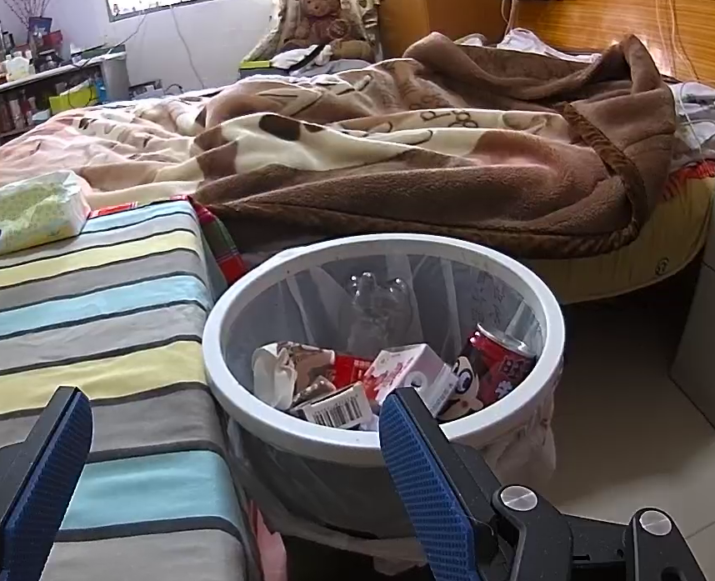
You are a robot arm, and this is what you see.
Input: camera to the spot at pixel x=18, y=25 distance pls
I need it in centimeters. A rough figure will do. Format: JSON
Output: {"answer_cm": 215}
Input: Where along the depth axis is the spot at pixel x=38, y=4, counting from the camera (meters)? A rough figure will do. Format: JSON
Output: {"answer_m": 2.15}
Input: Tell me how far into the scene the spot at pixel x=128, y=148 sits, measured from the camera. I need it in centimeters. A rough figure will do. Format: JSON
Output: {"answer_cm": 107}
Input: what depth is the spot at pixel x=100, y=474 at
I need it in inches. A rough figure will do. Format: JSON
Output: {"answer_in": 9}
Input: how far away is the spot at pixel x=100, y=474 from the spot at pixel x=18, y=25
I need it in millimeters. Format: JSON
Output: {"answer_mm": 3039}
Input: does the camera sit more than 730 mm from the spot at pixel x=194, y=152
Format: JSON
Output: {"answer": true}
